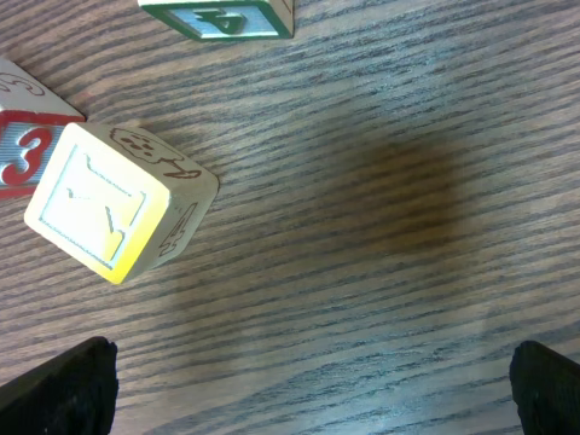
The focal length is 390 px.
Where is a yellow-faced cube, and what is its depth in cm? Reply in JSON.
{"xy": [116, 218], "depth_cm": 9.4}
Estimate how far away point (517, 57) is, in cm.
10.5
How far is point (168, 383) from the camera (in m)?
0.134
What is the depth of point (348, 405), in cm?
12.7
